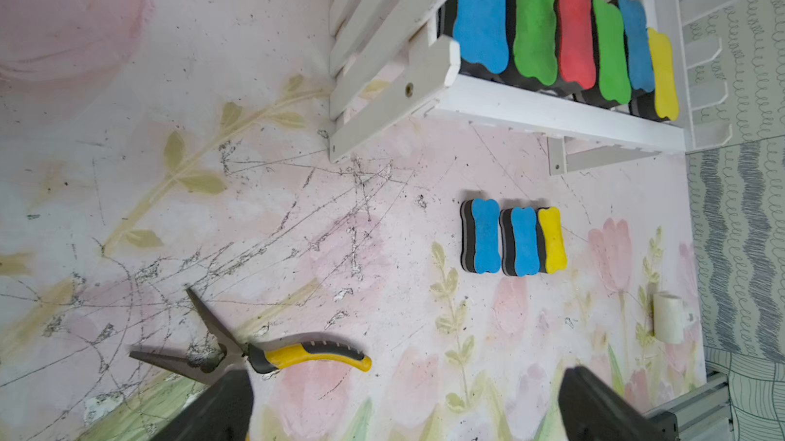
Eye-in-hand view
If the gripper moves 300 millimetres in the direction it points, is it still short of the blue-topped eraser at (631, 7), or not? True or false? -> False.
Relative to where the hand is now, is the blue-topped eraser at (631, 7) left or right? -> Right.
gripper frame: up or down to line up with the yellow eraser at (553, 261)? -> Down.
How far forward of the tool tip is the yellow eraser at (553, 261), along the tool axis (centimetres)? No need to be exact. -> 25 centimetres.
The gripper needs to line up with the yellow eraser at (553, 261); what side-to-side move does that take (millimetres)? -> Right: 171 millimetres.
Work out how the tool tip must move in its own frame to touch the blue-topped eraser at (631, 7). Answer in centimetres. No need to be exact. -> Right: 18 centimetres; up: 10 centimetres; forward: 23 centimetres.
